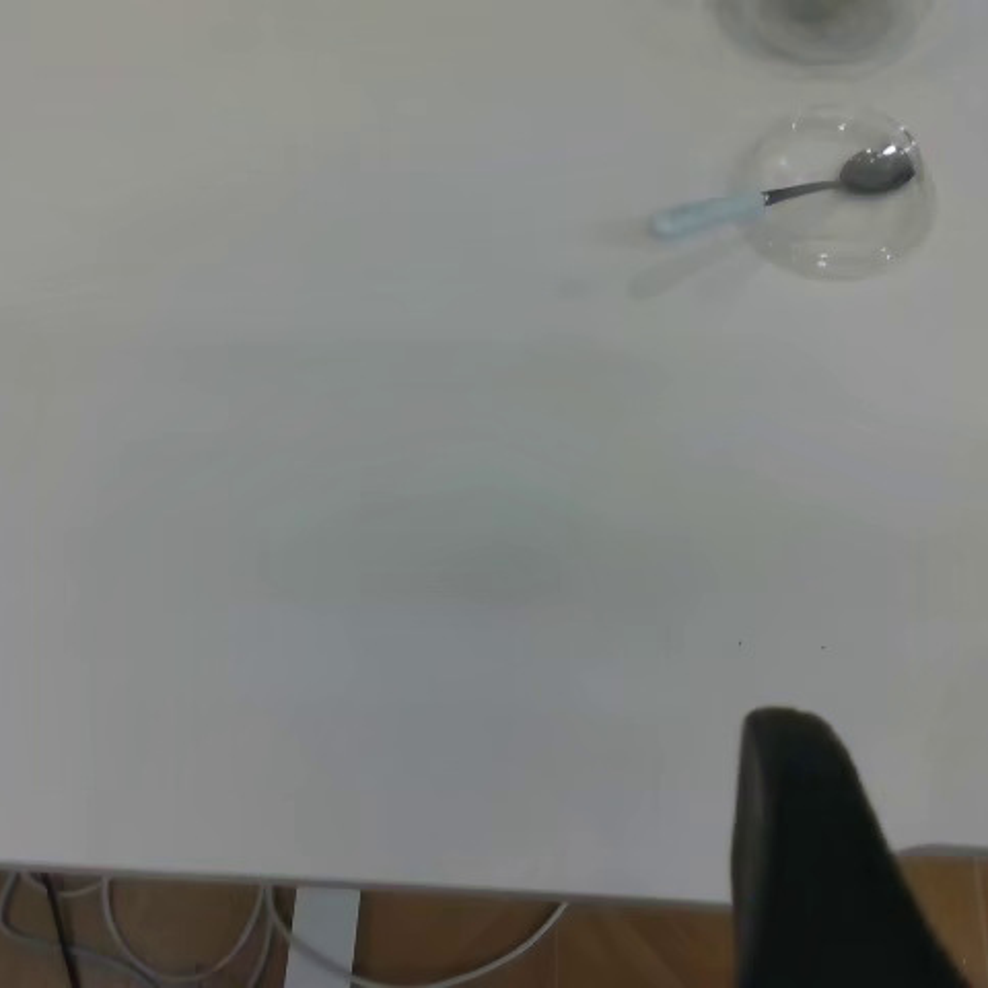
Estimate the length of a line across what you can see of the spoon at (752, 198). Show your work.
Actual size ≈ 12.3 cm
Endpoints: (649, 221), (913, 163)
Apparent size = √((913 − 649)² + (221 − 163)²) = 270 px
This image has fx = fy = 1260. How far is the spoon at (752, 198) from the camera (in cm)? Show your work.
Depth = focal length × actual size / apparent size = 1260 × 12.3 / 270 = 57.4 cm
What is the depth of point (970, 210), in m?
0.57
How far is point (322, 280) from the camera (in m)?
0.56
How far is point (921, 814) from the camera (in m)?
0.45
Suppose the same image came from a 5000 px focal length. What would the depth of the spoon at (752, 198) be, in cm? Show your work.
Depth = focal length × actual size / apparent size = 5000 × 12.3 / 270 = 227.8 cm
